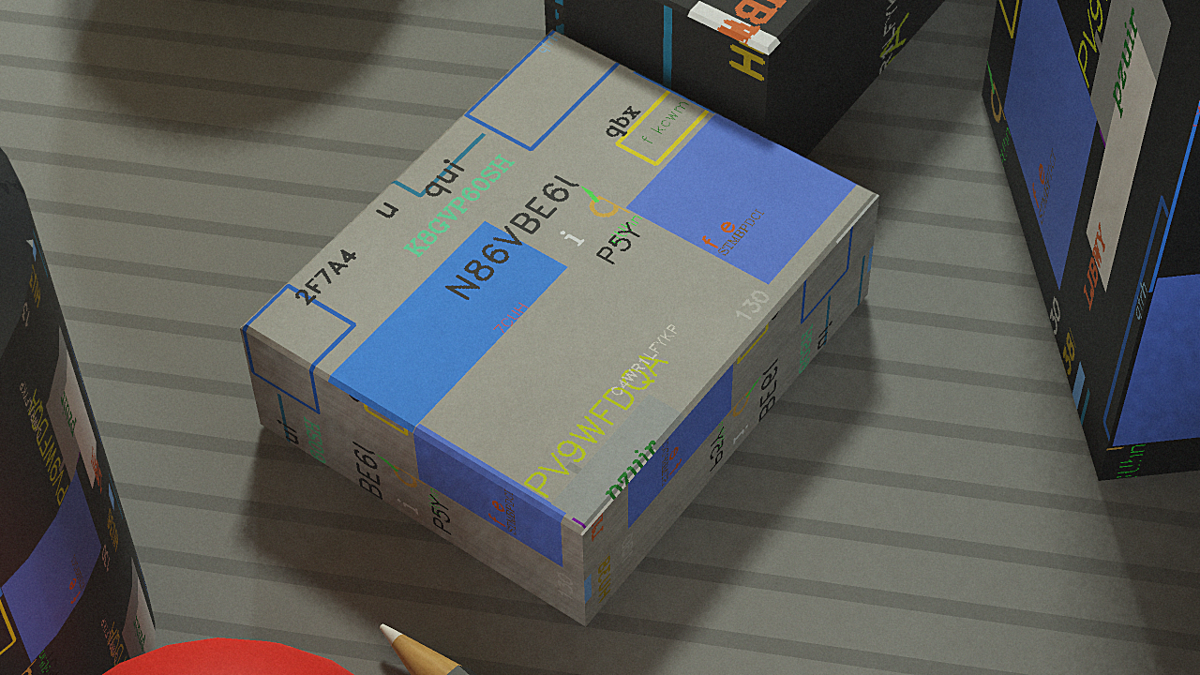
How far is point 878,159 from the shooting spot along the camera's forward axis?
43.8cm

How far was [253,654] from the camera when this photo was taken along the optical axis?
1.027 ft

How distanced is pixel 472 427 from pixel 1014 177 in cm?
12.1

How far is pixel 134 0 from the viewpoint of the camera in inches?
18.38

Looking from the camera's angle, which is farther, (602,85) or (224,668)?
(602,85)

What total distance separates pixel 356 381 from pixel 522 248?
0.037m

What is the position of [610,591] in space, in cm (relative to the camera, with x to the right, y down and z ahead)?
(0.2, 4.1, 37.7)

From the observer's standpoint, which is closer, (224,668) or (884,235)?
(224,668)

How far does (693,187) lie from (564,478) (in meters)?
0.063

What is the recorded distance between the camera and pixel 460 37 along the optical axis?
0.459 m

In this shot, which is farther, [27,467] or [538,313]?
[538,313]

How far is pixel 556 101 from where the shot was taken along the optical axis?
40.9 centimetres

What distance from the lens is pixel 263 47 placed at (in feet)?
1.503

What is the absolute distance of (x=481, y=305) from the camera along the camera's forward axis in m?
0.381

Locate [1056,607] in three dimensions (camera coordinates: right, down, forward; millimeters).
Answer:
(73, 43, 377)

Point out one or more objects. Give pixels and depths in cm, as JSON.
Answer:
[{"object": "box", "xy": [562, 319], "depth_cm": 37.9}]

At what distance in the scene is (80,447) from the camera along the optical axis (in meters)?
0.318

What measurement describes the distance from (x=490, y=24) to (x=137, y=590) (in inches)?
6.04
